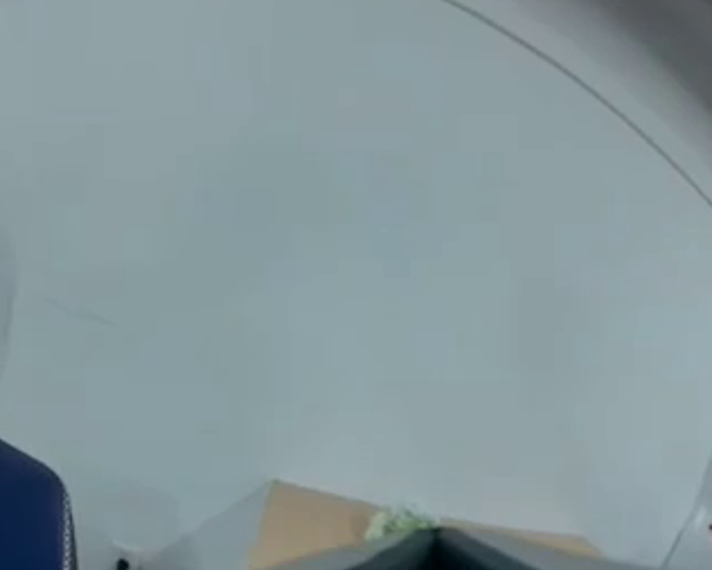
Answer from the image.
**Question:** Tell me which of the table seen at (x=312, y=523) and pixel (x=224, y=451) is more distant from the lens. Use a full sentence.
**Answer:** Between the table seen at (x=312, y=523) and pixel (x=224, y=451), the one lying at greater depth is pixel (x=224, y=451).

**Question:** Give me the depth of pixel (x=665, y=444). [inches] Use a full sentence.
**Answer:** Measured from the camera, pixel (x=665, y=444) is 29.8 in away.

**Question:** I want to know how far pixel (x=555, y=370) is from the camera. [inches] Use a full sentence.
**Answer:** The camera sees pixel (x=555, y=370) at a depth of 30.0 in.

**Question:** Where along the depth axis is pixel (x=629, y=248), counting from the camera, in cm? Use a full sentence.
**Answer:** The z-distance from the camera to pixel (x=629, y=248) is 82.6 cm.

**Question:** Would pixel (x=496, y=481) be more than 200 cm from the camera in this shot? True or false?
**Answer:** false

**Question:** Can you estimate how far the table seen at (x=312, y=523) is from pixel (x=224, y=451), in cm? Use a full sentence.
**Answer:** A straight line from pixel (x=224, y=451) to the table seen at (x=312, y=523) would be 25.2 cm long.

